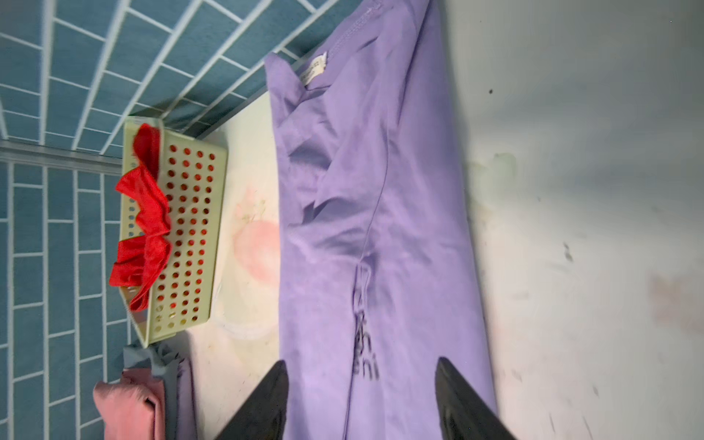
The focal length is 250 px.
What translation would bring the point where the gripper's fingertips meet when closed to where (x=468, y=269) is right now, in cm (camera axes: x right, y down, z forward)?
(7.5, -2.6, 7.0)

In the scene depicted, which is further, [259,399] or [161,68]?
[161,68]

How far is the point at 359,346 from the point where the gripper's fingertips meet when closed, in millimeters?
133

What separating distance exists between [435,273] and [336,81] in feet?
0.611

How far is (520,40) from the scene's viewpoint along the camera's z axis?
0.484 ft

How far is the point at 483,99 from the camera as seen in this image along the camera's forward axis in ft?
0.524

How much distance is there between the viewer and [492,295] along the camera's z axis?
15.7cm

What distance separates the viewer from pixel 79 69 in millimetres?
298

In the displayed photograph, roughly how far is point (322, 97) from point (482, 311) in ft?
0.718

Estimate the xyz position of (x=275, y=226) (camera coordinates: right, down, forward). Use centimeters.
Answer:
(-9.9, -0.4, 29.7)

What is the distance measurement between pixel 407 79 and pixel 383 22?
0.052m

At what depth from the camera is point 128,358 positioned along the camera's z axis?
1.639 ft

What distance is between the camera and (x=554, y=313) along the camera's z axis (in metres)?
0.138

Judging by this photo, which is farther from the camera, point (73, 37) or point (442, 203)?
point (73, 37)

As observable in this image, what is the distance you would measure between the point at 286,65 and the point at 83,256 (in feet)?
2.070

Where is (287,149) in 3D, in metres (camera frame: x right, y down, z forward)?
(-0.073, -0.078, 0.258)

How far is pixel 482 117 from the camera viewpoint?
16.0 cm

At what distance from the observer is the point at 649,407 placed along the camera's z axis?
0.117m

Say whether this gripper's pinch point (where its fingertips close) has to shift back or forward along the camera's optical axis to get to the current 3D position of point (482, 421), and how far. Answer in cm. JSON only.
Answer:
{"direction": "back", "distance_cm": 3.0}

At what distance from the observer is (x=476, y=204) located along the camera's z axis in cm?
16.3

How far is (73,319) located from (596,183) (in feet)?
2.748

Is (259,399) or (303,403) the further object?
(303,403)

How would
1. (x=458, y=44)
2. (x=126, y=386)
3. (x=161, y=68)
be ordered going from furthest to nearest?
1. (x=126, y=386)
2. (x=161, y=68)
3. (x=458, y=44)

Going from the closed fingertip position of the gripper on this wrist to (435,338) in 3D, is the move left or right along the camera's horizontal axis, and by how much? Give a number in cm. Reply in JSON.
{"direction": "right", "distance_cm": 5.7}

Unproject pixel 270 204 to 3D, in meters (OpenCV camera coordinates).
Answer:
(-0.106, -0.029, 0.303)

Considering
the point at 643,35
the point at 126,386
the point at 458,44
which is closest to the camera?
the point at 643,35

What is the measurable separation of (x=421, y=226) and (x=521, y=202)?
0.063m
